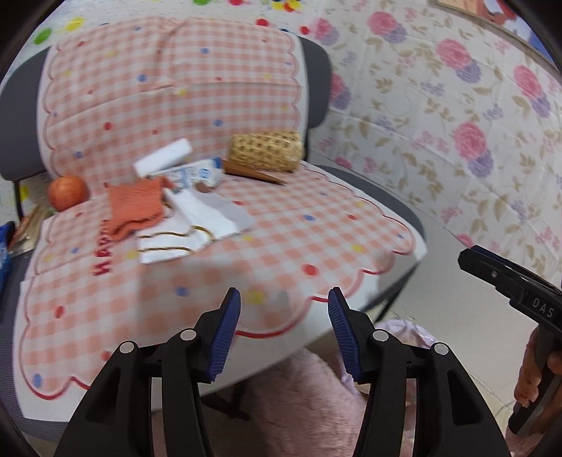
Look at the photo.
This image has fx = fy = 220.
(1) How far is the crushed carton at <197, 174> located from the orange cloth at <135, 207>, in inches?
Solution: 4
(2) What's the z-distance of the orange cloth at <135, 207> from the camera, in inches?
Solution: 8
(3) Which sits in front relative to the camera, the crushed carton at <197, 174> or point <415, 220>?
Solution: crushed carton at <197, 174>
